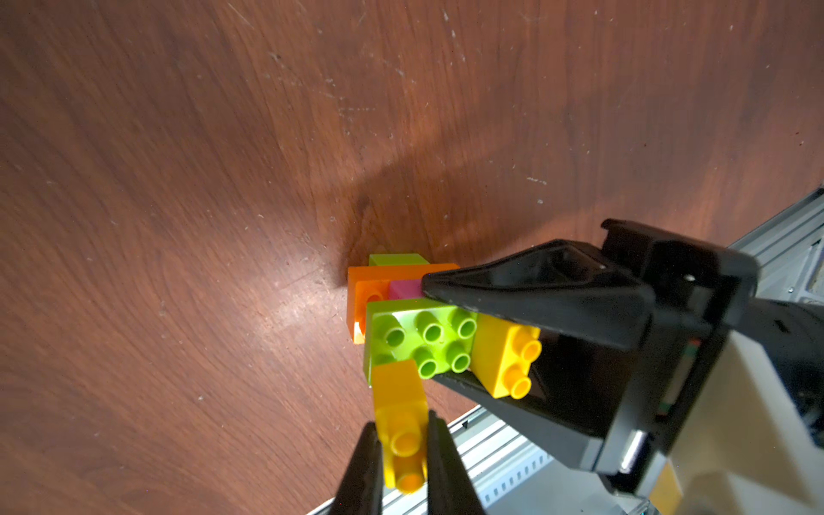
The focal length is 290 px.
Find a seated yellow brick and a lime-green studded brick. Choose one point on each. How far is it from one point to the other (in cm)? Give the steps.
Seated yellow brick: at (507, 346), depth ≈ 12.3 cm
Lime-green studded brick: at (422, 329), depth ≈ 12.4 cm
Gap across the image ≈ 3.7 cm
Depth gap = 12.4 - 12.3 = 0.1 cm
Total distance = sqrt(gap across the image^2 + depth gap^2) = sqrt(3.7^2 + 0.1^2) = 3.7 cm
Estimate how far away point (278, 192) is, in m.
0.14
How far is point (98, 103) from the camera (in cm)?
11.2
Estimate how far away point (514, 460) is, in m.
0.33
